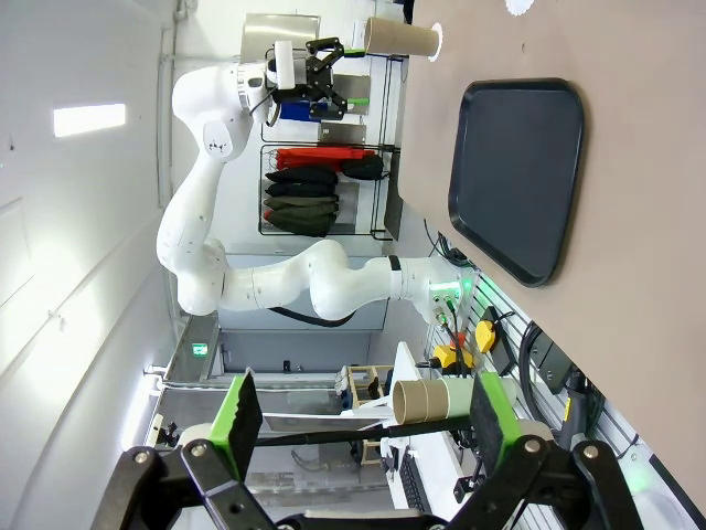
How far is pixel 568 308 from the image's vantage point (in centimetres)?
41.3

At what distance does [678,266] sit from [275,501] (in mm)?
3477

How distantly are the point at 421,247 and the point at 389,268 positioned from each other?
2.648 m

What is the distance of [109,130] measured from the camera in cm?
266.9

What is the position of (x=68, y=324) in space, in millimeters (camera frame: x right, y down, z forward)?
(-2015, 356, 2288)

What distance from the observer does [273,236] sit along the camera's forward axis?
14.814 feet

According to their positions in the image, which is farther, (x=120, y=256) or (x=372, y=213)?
(x=372, y=213)

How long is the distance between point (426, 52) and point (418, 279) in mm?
551

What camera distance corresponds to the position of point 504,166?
21.73 inches

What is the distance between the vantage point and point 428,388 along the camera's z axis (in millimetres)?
728

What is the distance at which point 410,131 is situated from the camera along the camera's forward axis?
1.007 m

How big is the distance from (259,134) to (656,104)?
166.34 inches

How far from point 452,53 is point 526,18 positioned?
282mm

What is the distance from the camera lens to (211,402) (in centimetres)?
377.4

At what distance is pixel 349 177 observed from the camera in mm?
4165

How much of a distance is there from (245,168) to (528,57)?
4085mm

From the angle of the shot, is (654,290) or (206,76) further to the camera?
(206,76)

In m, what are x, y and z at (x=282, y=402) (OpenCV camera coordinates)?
(-0.719, 1.282, 3.783)

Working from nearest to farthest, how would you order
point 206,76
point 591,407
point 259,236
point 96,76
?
point 591,407 < point 206,76 < point 96,76 < point 259,236

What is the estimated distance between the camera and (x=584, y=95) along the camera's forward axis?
0.362 metres

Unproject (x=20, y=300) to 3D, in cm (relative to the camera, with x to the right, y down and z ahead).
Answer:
(-194.3, 15.9, 172.8)

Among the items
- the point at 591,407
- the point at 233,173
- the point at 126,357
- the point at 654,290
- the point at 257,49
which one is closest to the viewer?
the point at 654,290

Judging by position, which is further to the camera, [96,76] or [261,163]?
[261,163]
